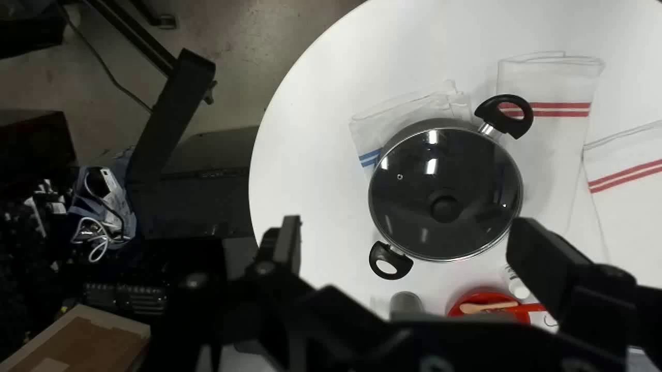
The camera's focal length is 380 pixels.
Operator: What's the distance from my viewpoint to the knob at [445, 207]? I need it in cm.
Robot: 59.4 cm
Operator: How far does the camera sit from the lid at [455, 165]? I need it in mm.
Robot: 618 mm
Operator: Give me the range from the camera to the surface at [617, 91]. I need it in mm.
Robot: 639 mm
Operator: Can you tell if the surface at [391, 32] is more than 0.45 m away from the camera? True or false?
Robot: True
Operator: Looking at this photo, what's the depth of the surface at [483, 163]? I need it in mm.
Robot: 605 mm
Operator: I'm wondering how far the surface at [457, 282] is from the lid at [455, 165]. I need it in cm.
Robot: 34.6 cm
